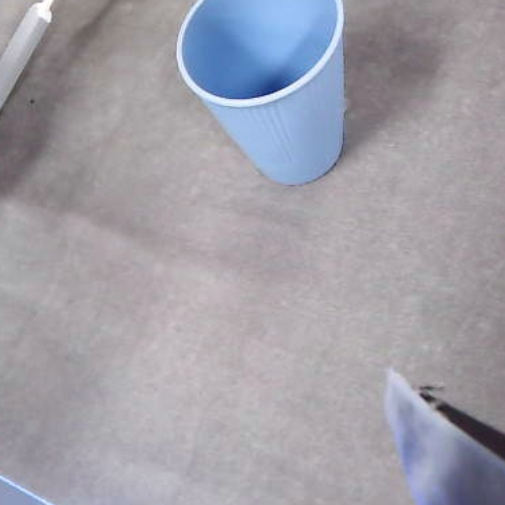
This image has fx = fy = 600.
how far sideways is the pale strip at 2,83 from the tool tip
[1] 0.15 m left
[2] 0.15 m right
[1] 0.15 m left
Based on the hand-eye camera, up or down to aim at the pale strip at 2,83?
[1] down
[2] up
[2] up
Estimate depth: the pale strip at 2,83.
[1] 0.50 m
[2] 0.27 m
[1] 0.50 m
